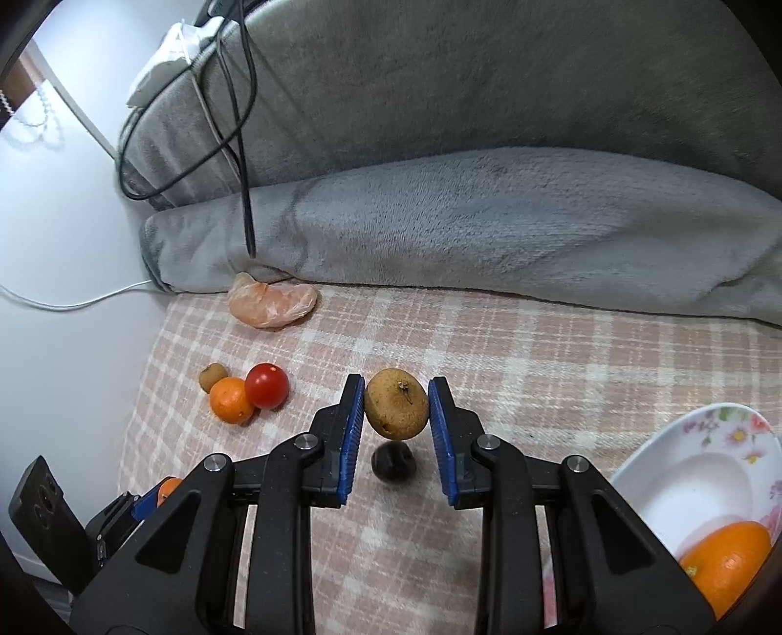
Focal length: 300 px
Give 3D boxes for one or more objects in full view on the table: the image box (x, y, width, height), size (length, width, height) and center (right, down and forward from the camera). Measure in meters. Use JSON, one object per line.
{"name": "red tomato", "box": [245, 363, 44, 46], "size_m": [0.033, 0.023, 0.025], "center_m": [-0.083, 0.050, 0.194]}

